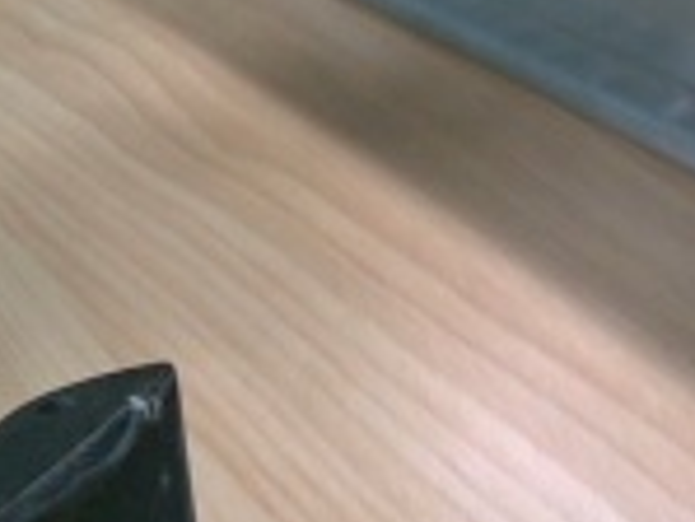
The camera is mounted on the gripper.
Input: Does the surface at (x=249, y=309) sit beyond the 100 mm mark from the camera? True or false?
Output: True.
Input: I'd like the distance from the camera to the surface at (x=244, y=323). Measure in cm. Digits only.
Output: 29.7
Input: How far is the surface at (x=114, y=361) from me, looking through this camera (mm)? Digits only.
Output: 305
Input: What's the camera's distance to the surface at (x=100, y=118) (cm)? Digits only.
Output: 39.8
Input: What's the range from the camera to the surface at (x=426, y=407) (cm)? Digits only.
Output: 25.4
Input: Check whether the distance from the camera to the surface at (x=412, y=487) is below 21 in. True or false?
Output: True.
